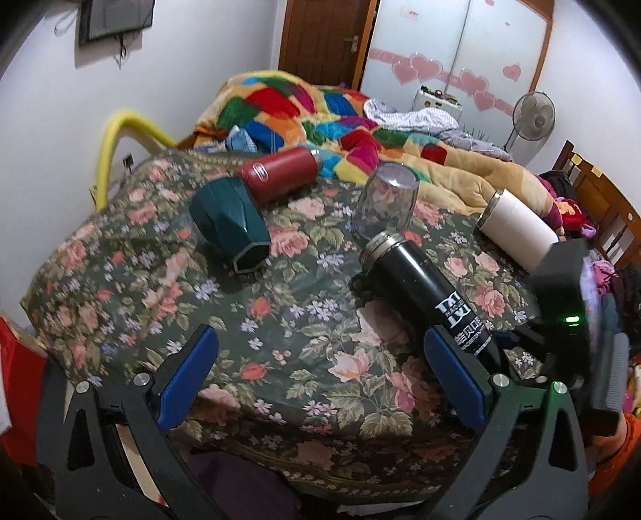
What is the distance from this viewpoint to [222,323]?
0.696 ft

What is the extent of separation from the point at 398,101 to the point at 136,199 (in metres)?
2.093

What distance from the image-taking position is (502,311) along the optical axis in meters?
0.254

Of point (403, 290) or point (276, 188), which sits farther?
point (276, 188)

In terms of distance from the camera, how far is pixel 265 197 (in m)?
0.296

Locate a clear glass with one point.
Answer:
(387,198)

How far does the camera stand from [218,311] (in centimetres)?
21.9

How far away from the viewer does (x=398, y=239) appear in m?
0.214

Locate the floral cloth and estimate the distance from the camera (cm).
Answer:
(281, 320), 22.3 cm

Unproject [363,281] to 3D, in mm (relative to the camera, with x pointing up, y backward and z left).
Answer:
(-26, -260, -45)

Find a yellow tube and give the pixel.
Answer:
[116, 132]

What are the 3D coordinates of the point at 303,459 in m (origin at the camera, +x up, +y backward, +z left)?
(-0.265, -0.244, 0.024)

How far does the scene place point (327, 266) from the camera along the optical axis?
0.882 feet

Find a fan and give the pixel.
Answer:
(533,118)

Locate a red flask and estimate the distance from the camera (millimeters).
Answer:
(281, 172), 297 millimeters

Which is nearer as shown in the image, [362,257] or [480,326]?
[480,326]

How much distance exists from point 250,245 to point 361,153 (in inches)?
18.26

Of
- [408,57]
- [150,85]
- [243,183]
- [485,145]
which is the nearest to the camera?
[243,183]

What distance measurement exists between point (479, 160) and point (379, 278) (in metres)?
0.687

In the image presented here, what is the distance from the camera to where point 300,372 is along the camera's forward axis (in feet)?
0.636

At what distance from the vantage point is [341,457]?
243 millimetres

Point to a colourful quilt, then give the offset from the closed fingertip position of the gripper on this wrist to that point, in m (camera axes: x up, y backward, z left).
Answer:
(321,116), offset (0.548, -0.660, 0.000)

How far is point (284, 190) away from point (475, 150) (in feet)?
2.391
